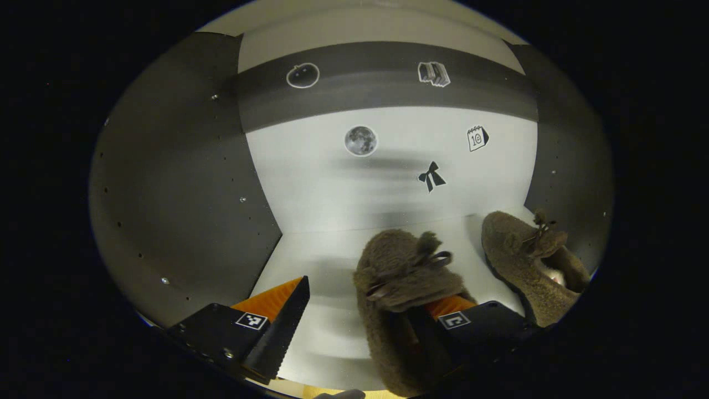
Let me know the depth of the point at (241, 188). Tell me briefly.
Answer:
The depth is 7.6 inches.
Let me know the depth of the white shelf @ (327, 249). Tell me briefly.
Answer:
The depth is 9.8 inches.
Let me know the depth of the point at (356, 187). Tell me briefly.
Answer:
The depth is 9.5 inches.
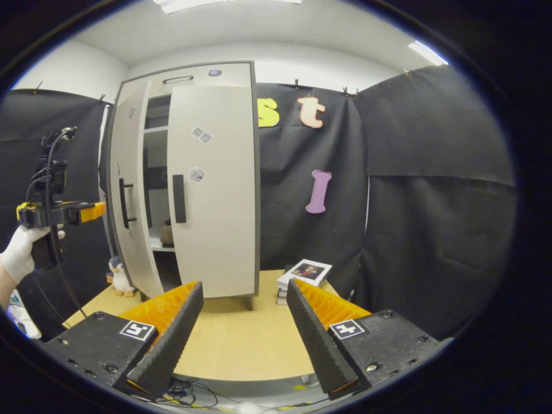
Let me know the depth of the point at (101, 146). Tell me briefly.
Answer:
The depth is 30.2 inches.
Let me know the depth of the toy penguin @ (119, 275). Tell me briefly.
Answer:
The depth is 20.9 inches.
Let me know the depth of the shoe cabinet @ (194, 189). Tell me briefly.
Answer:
The depth is 18.4 inches.
